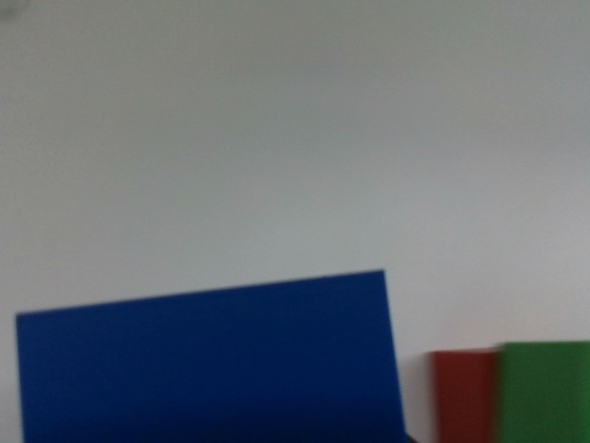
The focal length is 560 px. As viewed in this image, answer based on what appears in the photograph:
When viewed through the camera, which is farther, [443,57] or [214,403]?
[443,57]

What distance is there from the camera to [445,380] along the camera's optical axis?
0.216 metres

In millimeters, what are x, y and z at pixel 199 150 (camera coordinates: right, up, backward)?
(-41, 30, -237)

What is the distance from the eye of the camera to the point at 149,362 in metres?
0.080

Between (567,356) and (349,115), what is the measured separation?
0.130m

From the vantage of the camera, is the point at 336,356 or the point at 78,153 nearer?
the point at 336,356

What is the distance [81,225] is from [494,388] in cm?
17.0

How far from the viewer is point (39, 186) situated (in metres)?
0.232

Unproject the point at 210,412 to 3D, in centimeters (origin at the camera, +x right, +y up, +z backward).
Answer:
(-1.3, -3.0, -8.7)

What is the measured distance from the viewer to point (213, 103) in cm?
23.9

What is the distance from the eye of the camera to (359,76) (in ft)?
0.796

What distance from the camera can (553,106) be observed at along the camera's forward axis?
244mm

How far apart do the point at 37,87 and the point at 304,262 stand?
0.445 feet

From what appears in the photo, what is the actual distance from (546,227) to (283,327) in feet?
0.647

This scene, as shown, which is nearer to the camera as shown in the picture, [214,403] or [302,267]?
[214,403]

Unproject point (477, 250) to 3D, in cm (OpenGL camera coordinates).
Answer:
(7.7, -1.2, -23.8)

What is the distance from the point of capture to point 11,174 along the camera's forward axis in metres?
0.232

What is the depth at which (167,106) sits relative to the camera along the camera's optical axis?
23.8cm

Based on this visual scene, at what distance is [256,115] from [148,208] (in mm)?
61

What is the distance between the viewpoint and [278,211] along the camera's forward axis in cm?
23.6

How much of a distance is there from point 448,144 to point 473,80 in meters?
0.030
